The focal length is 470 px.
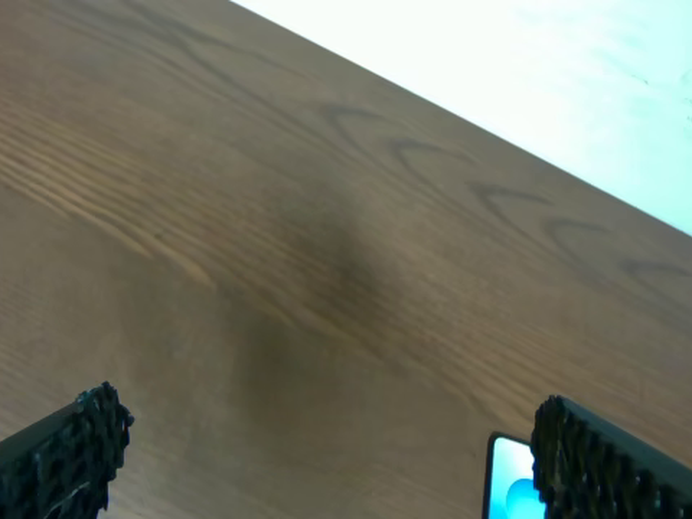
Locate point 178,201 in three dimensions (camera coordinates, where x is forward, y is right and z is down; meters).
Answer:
(0.422, -0.154, -0.053)

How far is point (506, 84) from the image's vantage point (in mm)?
546

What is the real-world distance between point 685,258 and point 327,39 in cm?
52.8

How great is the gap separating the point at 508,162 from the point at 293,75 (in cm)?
28.1

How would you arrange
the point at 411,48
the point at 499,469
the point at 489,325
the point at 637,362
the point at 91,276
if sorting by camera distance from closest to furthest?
the point at 91,276, the point at 499,469, the point at 489,325, the point at 637,362, the point at 411,48

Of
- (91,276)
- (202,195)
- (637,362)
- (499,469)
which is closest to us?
(91,276)

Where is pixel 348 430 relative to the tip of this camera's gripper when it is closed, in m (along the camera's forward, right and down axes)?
(0.279, 0.006, 0.103)

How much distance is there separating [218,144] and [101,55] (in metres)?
0.16

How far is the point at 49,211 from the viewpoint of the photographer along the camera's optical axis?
38.1cm

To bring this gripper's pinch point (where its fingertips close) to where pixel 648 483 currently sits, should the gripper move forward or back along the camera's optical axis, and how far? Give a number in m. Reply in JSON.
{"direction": "back", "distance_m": 0.025}

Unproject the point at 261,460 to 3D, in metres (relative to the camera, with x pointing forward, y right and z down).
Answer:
(0.344, -0.063, 0.149)

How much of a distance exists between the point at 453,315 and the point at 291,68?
33.8cm

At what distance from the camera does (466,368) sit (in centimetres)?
43.4

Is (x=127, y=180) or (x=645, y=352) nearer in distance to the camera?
(x=127, y=180)

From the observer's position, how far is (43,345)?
0.33m

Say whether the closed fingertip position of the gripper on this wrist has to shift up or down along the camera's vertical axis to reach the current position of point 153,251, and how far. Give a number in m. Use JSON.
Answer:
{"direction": "up", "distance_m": 0.041}

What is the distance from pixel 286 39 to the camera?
1.867 ft

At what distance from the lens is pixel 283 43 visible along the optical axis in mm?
564

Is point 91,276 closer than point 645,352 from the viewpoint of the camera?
Yes

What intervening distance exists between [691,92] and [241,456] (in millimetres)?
553

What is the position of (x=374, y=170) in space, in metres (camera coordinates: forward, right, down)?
(0.512, 0.030, -0.097)

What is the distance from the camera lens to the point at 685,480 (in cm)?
6.7

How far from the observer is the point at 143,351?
0.35 meters

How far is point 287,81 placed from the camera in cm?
53.7

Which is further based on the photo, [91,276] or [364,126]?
[364,126]

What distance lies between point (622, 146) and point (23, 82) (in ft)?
2.11

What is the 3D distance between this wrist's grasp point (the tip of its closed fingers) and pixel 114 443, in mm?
46
